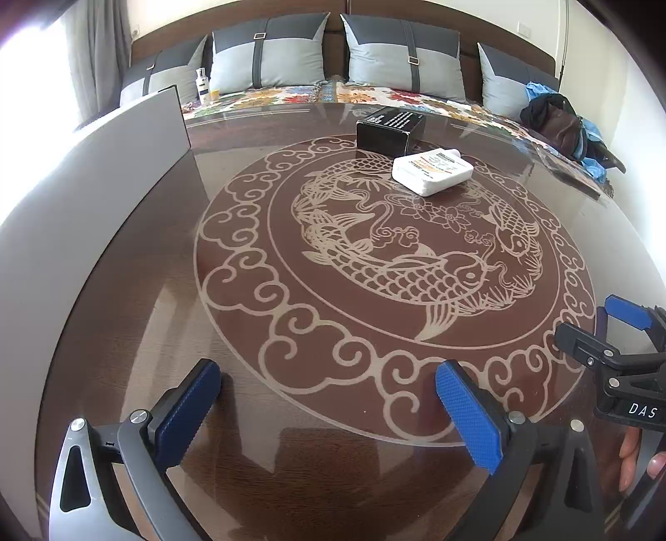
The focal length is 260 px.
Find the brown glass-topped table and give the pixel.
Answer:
[291, 457]

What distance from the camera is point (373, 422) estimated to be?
100mm

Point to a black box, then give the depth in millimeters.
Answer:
[389,133], 219 millimeters

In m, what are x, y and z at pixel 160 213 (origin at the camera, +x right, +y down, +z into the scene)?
(-0.151, -0.069, 0.192)

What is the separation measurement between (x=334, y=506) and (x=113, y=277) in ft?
0.69

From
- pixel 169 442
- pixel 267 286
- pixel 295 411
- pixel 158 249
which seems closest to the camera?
pixel 169 442

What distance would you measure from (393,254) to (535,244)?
0.476ft

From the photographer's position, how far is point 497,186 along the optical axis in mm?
223

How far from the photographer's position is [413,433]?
9.6 centimetres

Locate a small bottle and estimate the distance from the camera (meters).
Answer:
(203,85), 0.678 meters

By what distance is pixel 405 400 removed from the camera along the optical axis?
10.5cm

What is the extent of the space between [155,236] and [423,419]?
224 millimetres

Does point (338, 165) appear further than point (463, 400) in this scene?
Yes

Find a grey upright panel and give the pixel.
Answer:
(104, 174)

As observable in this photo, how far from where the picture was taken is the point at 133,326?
0.415 feet

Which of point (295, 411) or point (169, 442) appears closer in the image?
point (169, 442)

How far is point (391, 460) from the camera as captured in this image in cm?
9.0

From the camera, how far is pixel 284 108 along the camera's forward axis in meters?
0.38

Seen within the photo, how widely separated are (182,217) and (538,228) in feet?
1.08

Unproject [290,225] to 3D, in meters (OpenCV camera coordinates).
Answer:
(-0.025, -0.044, 0.174)

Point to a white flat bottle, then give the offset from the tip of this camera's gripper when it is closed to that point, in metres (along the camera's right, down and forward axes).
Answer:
(433, 170), offset (0.096, -0.140, 0.067)

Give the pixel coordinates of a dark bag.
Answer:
[557,120]

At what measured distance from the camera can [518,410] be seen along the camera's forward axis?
96 millimetres
